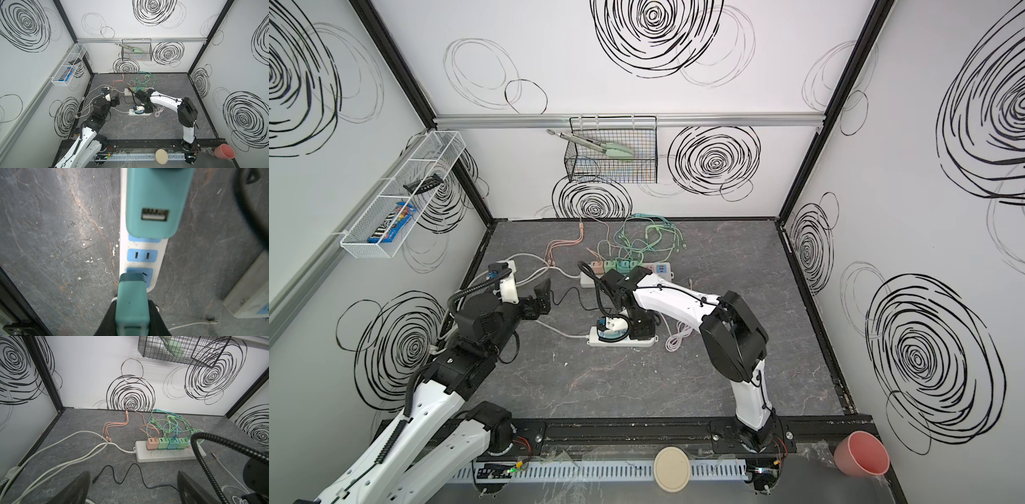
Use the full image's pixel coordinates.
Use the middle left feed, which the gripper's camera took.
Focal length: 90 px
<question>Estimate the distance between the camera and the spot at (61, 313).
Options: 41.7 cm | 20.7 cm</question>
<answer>20.7 cm</answer>
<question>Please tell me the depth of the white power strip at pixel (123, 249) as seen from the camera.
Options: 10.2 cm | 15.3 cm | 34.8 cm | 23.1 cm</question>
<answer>10.2 cm</answer>
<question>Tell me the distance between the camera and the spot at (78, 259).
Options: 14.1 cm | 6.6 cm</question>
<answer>14.1 cm</answer>
